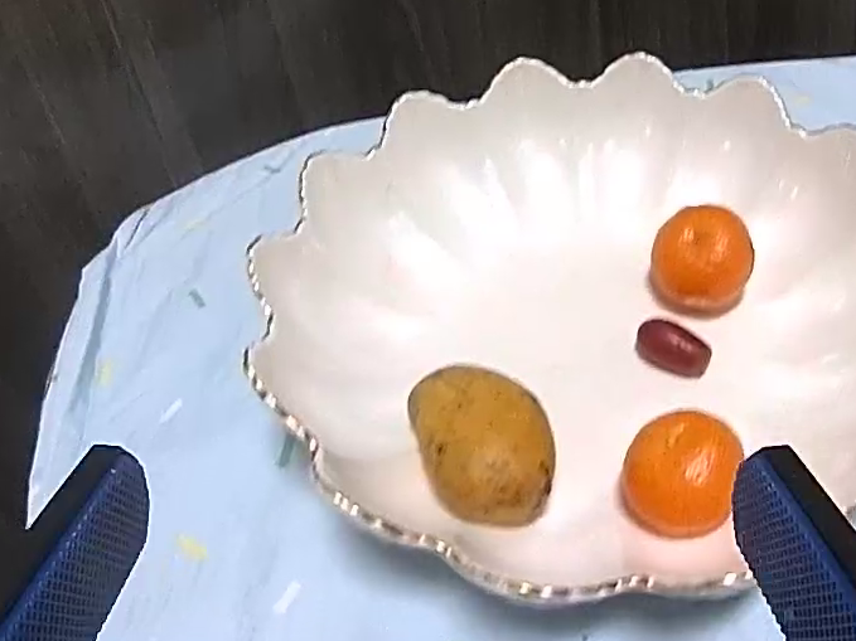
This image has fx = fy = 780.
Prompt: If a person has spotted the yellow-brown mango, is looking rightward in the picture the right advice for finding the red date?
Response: yes

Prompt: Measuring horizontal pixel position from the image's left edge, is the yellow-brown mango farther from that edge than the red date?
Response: no

